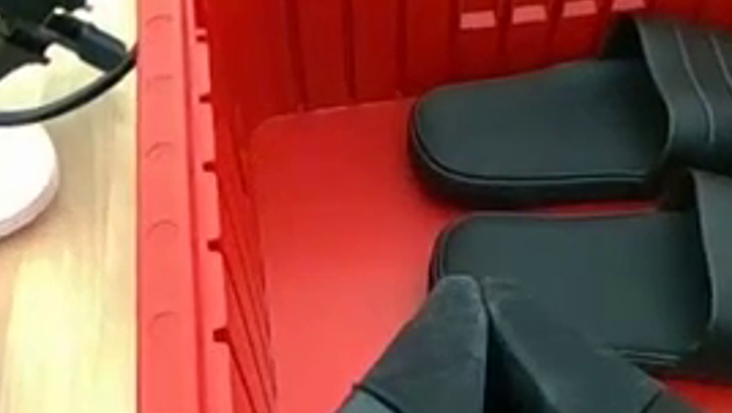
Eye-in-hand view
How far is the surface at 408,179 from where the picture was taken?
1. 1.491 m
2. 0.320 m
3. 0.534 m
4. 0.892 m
3. 0.534 m
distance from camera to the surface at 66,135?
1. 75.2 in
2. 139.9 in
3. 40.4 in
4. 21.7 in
4. 21.7 in
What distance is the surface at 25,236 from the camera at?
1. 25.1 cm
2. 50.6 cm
2. 50.6 cm
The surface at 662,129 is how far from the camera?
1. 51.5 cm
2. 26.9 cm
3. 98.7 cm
1. 51.5 cm
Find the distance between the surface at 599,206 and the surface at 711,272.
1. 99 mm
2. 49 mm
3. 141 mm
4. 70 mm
1. 99 mm
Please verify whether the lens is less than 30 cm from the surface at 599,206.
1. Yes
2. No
2. No
